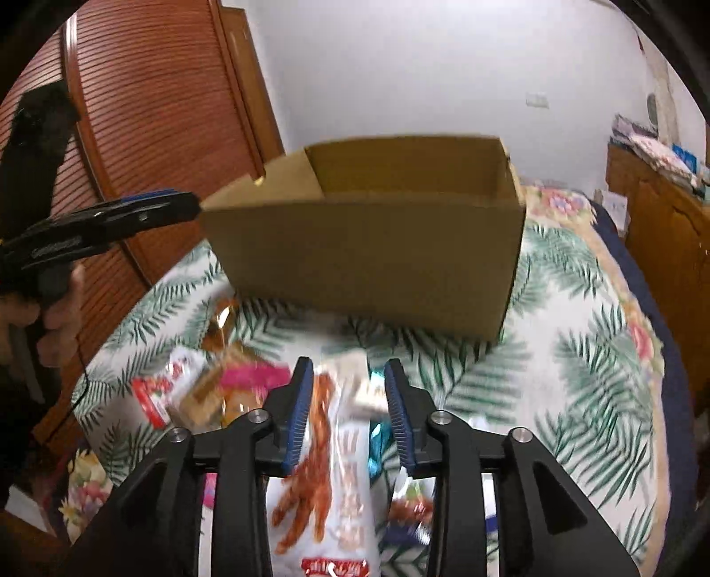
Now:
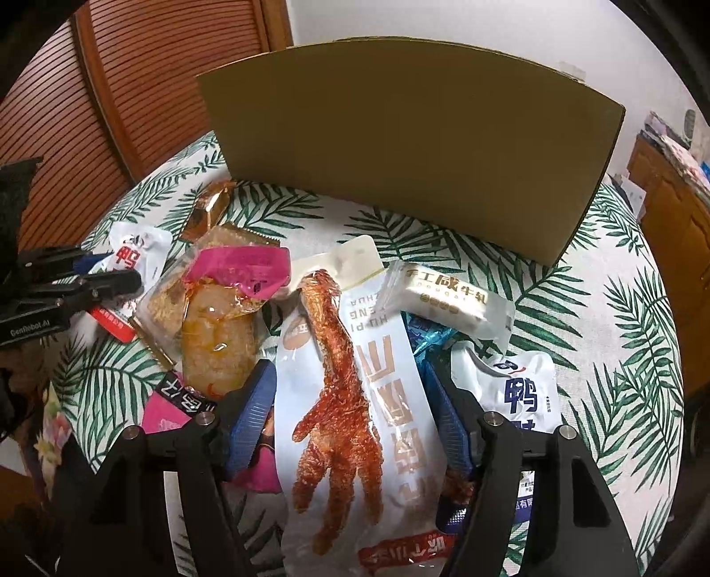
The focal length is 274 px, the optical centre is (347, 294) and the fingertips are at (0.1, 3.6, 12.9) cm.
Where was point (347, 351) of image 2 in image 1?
[327, 433]
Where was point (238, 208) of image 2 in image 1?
[243, 322]
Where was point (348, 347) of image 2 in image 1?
[328, 430]
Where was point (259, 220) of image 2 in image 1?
[261, 333]
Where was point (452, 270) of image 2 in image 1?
[405, 362]
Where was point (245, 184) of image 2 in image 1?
[247, 300]
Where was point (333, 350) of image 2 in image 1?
[319, 432]
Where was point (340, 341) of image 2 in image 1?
[324, 426]
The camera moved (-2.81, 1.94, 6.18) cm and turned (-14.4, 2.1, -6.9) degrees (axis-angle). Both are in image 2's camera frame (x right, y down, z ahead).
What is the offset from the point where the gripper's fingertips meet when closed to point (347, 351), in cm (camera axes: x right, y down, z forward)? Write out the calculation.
In image 1: (327, 433)
Lens distortion: too large to triangulate
Depth by eye ~ 10.9 cm
Right of the camera = (x - centre x) * depth / focal length = (347 - 347) * 10.9 / 274 = 0.0 cm
Down from the camera = (y - centre y) * depth / focal length = (351 - 294) * 10.9 / 274 = 2.3 cm
From the fingertips = (right, down, depth) - fingertips = (0.0, 2.3, 10.9) - (0.1, 3.6, 12.9) = (-0.1, -1.3, -2.0) cm
Would closing now pinch that exact spot? no
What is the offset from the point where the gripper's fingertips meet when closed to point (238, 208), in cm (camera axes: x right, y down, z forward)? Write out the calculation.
In image 1: (243, 322)
Lens distortion: too large to triangulate
Depth by eye ~ 21.8 cm
Right of the camera ~ -9.6 cm
Down from the camera ~ -7.6 cm
From the fingertips = (right, down, depth) - fingertips = (-9.6, -7.6, 21.8) - (0.1, 3.6, 12.9) = (-9.7, -11.2, 8.9) cm
Would closing now pinch that exact spot? no
